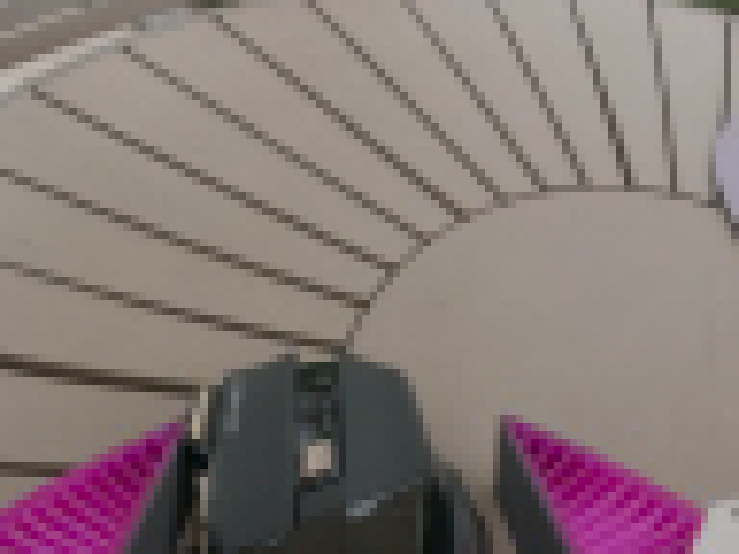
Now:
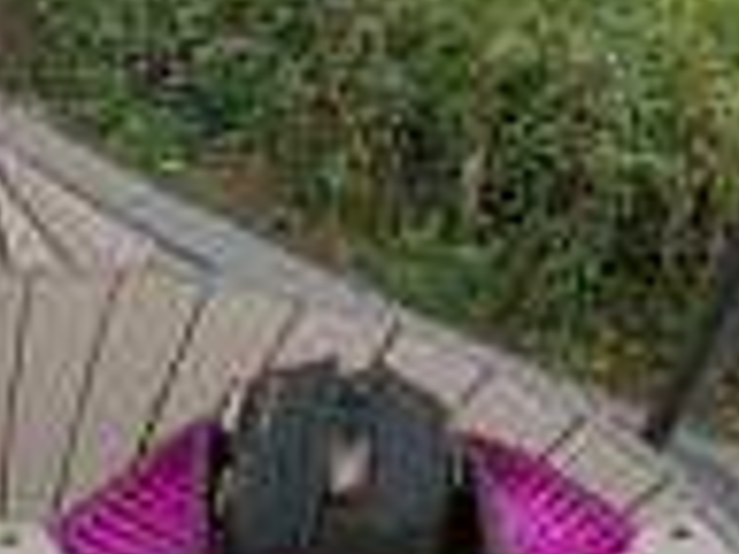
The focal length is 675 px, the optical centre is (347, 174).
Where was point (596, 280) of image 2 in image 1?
out of view
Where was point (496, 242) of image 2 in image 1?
hidden
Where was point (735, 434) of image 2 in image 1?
out of view
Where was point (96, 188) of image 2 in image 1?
hidden
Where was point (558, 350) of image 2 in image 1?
hidden
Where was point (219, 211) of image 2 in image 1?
hidden
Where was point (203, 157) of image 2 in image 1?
hidden
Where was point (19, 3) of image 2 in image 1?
out of view
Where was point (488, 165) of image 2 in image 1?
hidden
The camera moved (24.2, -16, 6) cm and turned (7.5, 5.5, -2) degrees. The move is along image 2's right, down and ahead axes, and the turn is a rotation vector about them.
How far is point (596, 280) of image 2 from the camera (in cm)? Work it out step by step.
Same point in image 1: out of view, so can't triangulate
Estimated depth ≈ 147.8 cm
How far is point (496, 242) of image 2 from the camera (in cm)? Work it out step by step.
Same point in image 1: hidden, so can't triangulate
Estimated depth ≈ 157.6 cm
